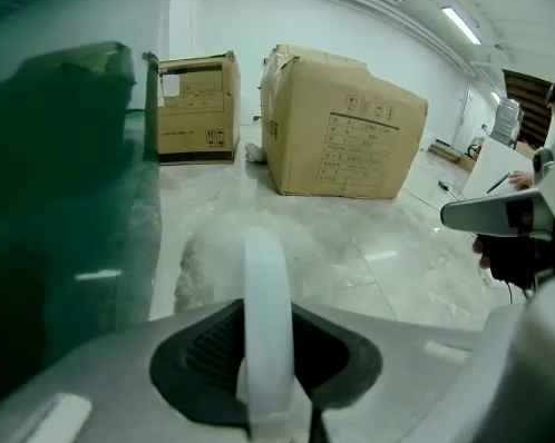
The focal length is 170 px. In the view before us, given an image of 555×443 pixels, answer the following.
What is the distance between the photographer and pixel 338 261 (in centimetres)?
40.3

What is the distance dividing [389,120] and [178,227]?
751mm

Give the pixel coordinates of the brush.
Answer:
(266,307)

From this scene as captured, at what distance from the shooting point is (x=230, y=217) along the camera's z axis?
488 millimetres

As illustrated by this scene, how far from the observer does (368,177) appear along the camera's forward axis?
0.609 metres

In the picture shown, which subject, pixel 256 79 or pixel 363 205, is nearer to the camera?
pixel 363 205

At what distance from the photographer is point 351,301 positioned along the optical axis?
12.62 inches

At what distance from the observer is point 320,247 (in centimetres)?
43.5

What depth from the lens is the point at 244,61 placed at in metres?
2.012

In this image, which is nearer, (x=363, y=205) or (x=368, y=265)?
(x=368, y=265)

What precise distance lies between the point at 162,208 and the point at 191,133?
0.462 meters

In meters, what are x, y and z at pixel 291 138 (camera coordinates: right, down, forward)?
(0.046, -0.254, 0.487)

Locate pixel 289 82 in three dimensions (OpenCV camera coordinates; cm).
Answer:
(4.2, -39.6, 40.4)

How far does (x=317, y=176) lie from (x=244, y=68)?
277.1 cm

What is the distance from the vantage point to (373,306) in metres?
0.313

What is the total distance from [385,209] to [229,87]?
84.4 cm

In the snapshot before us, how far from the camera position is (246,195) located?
0.602m

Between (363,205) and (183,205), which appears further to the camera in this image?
(363,205)
